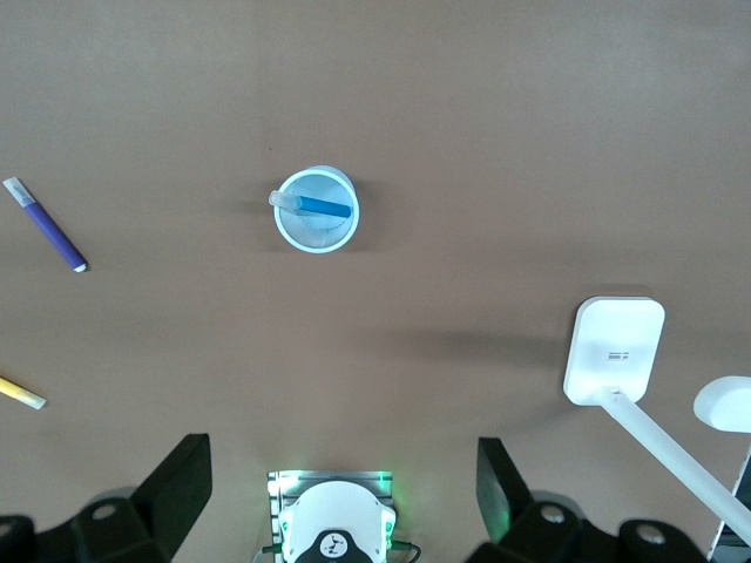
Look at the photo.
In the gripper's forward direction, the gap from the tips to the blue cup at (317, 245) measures 0.362 metres.
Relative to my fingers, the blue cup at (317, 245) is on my left.
